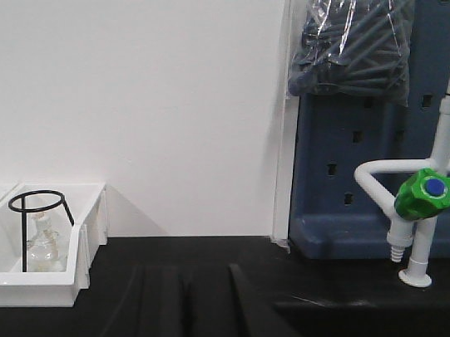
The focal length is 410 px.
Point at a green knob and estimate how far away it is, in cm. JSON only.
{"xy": [422, 193], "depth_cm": 37.9}
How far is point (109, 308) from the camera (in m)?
0.59
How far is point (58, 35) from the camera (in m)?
0.66
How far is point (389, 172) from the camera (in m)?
0.57
